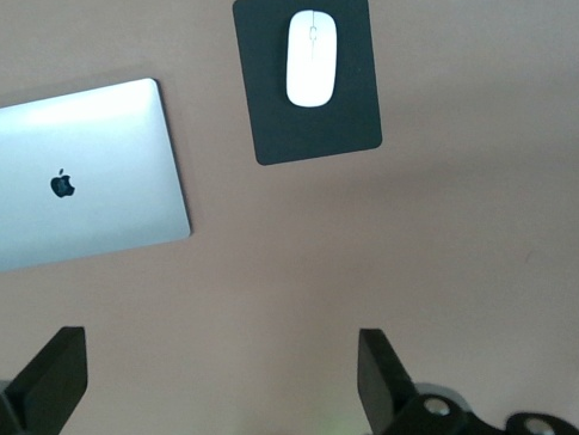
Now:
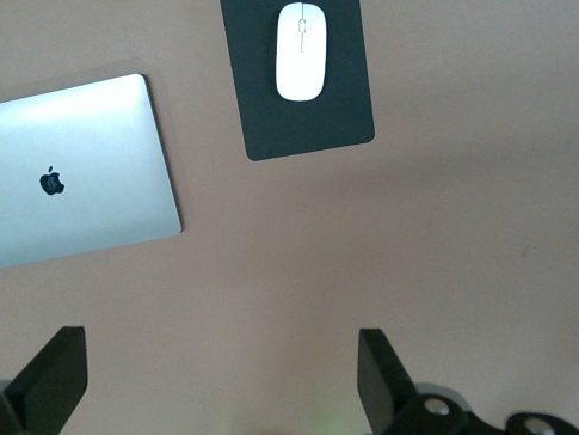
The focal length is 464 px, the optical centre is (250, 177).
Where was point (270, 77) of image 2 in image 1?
[280, 83]
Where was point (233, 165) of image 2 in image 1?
[242, 169]
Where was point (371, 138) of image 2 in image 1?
[379, 143]
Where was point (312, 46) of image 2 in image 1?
[322, 53]
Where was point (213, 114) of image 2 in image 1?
[223, 118]
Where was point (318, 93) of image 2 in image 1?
[327, 100]
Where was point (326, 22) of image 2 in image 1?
[336, 29]
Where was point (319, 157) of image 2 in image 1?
[327, 162]
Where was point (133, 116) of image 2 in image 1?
[144, 120]
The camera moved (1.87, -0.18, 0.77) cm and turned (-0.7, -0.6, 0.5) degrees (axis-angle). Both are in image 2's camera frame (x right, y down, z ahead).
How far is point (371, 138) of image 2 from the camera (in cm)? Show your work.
In image 1: (379, 143)
Lens distortion: small
Corrected for the turn = (379, 143) rotated by (0.7, 0.6, -0.5) degrees = (384, 136)
Shift in x = 384 − 371 = 13 px
Pixels from centre = 384 − 250 = 134 px
Depth = (focal length × move right − pixels from centre × move ahead) ÷ shift = (464 × 1.87 − 134 × 0.77) ÷ 13 = (867.68 − 103.18) ÷ 13 = 764.5 ÷ 13 = 58.8 cm
